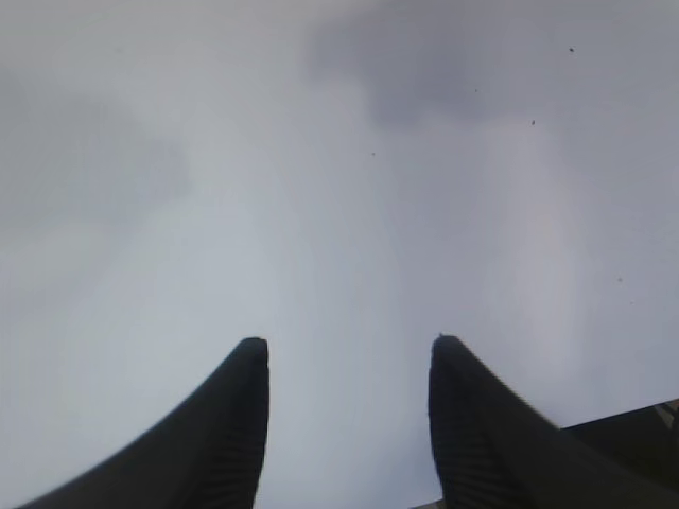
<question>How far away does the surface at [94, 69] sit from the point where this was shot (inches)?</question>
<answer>10.0</answer>
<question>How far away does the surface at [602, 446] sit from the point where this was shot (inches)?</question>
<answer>12.1</answer>
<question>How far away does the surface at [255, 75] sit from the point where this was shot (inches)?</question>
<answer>10.2</answer>
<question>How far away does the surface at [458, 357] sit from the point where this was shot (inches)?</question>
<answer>4.2</answer>
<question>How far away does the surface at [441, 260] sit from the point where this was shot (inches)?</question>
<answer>11.1</answer>
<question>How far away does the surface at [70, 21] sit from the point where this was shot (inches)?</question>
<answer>9.8</answer>
